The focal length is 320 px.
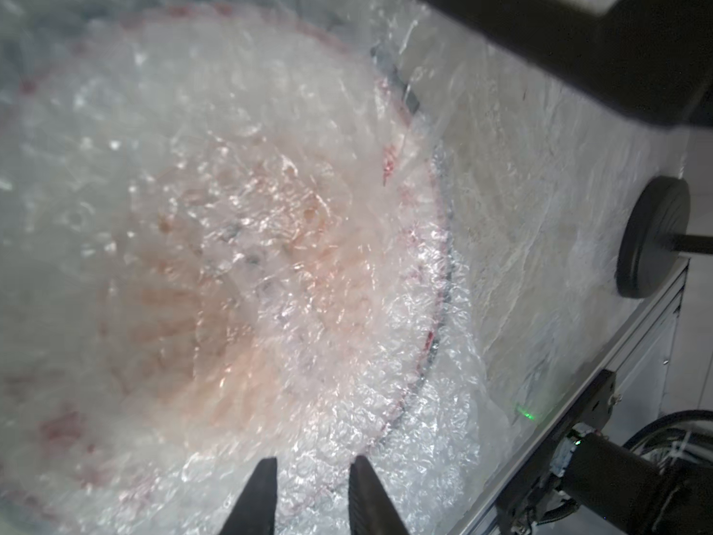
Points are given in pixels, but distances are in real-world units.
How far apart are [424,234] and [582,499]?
0.32 meters

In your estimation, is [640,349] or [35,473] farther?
[640,349]

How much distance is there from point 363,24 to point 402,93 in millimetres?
28

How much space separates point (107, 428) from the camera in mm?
95

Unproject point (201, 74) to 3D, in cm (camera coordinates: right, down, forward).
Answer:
(-4.5, -5.3, 9.1)

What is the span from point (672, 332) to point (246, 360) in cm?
61.0

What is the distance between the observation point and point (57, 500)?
0.297 ft

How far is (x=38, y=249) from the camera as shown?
7.6 cm

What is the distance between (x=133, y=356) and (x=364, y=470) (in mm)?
77

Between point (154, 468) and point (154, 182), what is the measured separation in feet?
0.31

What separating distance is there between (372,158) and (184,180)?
0.07 m

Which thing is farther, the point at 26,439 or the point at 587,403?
the point at 587,403

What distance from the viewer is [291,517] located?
15.2cm

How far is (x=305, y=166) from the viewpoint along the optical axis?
0.12m

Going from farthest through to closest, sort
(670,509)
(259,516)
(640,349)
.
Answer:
1. (640,349)
2. (670,509)
3. (259,516)

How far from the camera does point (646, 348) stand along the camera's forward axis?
0.45 metres

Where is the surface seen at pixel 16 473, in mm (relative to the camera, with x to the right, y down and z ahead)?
(-100, 57, 83)

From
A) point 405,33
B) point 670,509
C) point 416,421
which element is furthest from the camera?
point 670,509

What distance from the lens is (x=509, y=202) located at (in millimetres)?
202

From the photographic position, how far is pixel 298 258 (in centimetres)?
12.3

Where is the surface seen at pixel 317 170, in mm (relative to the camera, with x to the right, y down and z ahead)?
(-15, -33, 120)

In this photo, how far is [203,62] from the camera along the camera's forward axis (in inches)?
3.55
